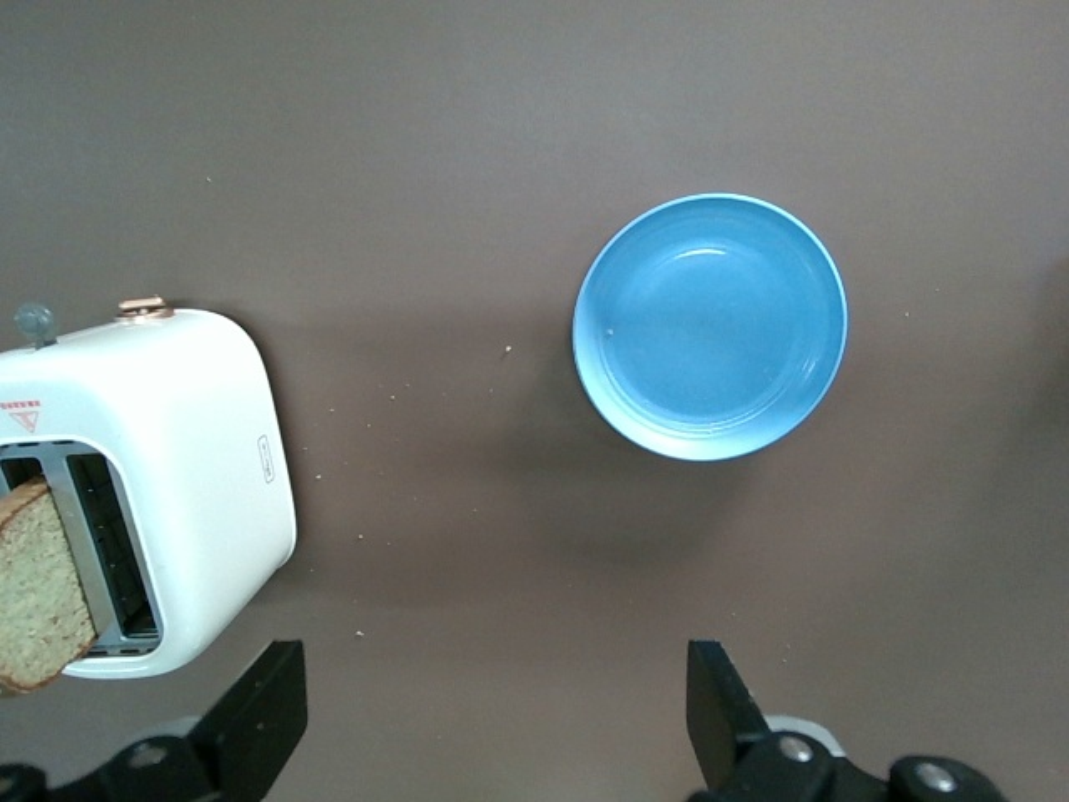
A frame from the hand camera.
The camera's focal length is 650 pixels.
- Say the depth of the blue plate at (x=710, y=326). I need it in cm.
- 49.0 centimeters
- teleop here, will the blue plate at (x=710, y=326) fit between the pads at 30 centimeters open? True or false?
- true
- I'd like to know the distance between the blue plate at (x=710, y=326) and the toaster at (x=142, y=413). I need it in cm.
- 38.5 centimeters
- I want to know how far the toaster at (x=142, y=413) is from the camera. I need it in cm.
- 37.7 centimeters
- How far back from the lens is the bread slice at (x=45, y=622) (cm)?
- 38.1 centimeters
